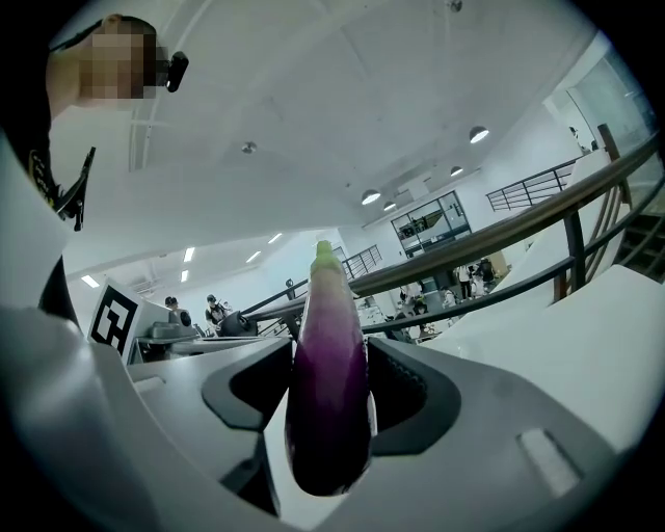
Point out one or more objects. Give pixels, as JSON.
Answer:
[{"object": "eggplant", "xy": [329, 396]}]

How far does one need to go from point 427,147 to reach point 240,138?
17.952 ft

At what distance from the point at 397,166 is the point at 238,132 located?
505.0 centimetres

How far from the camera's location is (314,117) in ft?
7.418

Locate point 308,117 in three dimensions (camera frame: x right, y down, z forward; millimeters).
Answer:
(-427, -2624, 2213)

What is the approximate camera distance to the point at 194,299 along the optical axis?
5.239 meters

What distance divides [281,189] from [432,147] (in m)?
5.193

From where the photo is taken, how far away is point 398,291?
7896 millimetres

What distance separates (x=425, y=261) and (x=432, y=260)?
0.024 meters

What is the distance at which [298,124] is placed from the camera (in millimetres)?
2260

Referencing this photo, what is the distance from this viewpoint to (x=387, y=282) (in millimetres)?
556

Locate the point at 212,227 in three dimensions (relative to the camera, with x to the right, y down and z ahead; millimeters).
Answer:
(-1968, -600, 2194)

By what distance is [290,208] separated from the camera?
356.6 centimetres

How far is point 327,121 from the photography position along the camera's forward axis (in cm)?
243.0

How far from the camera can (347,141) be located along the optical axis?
3.150 m

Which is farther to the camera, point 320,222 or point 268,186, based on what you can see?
point 320,222

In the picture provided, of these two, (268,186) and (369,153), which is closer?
(268,186)

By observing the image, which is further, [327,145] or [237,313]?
[327,145]
